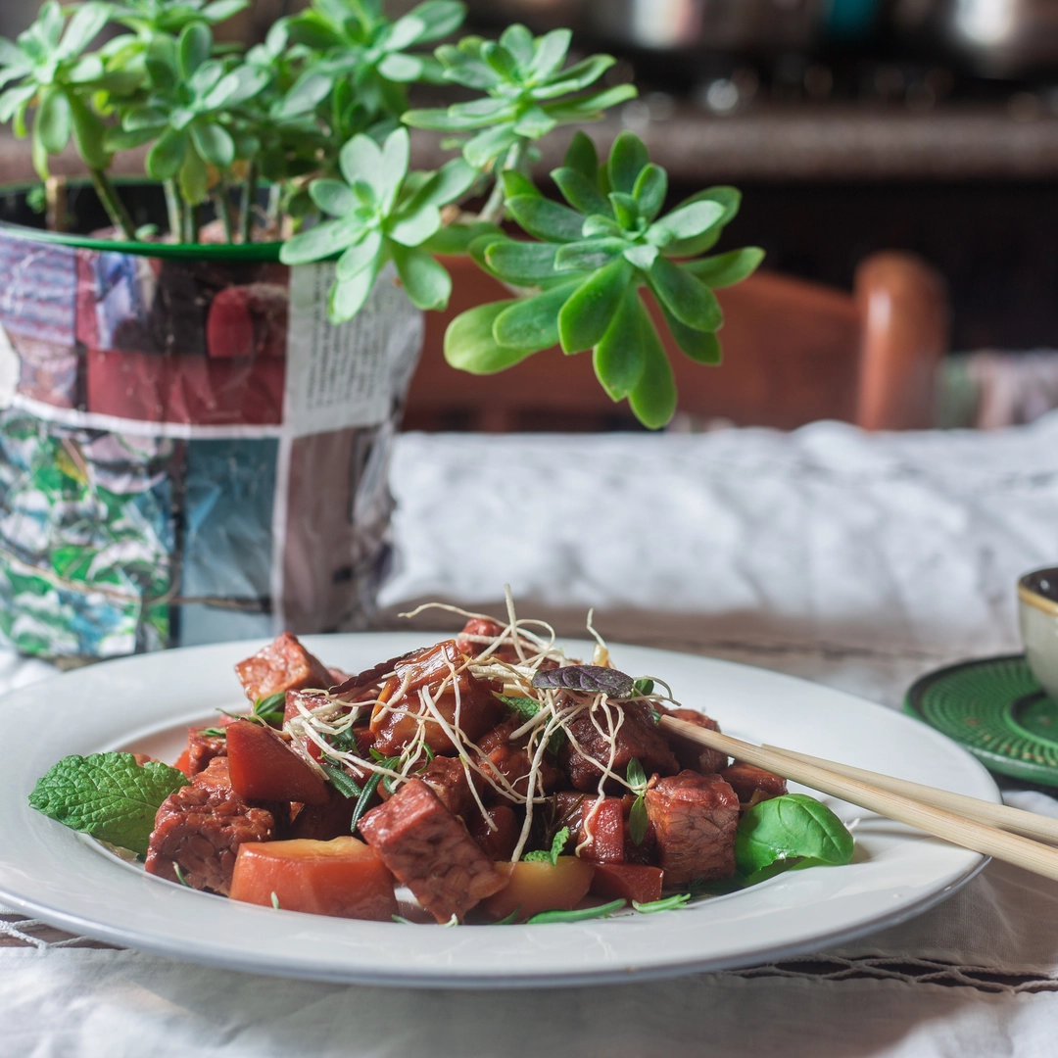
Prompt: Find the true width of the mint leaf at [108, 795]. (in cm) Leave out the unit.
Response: 2.3

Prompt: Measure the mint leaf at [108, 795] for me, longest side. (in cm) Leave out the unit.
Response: 4.1

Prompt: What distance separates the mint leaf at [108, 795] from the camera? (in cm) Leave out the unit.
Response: 54.3

